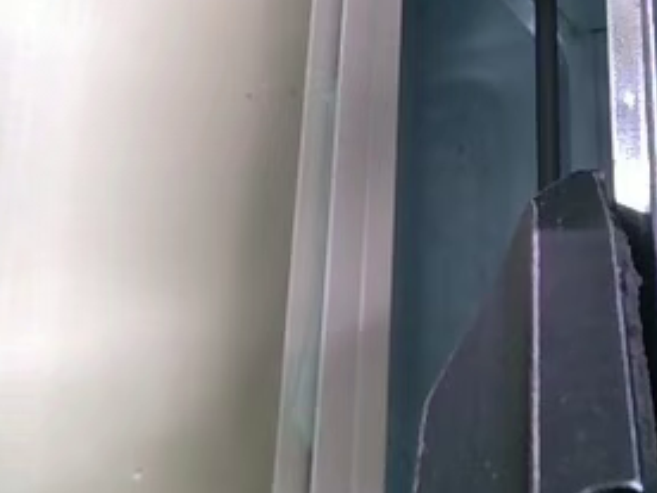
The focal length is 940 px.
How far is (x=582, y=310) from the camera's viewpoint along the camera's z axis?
68 millimetres

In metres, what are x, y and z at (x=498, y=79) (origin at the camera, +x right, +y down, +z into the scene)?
(0.054, -0.053, 0.293)

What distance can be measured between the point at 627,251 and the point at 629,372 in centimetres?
1.4

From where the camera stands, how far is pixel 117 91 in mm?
200

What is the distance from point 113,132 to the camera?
19.8 cm

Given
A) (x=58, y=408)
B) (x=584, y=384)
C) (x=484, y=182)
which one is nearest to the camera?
(x=584, y=384)

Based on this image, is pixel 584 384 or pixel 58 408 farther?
pixel 58 408

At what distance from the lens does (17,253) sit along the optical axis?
178 millimetres

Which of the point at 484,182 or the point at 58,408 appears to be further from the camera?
the point at 484,182

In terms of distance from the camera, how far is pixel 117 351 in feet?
0.629

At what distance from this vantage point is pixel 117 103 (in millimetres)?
200

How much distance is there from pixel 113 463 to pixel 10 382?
26 mm

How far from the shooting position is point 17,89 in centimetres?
18.1

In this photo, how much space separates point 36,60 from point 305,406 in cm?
8.5

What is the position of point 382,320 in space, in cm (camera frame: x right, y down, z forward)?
(1.0, 1.3, 16.6)

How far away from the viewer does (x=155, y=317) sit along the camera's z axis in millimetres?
198

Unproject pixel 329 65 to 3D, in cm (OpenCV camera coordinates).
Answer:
(0.0, -3.1, 16.1)

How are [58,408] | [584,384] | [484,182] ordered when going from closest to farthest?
1. [584,384]
2. [58,408]
3. [484,182]

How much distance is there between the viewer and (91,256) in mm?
192

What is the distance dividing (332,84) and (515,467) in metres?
0.108

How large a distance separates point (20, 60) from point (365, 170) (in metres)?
0.069

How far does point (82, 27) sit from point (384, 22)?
6.4 centimetres
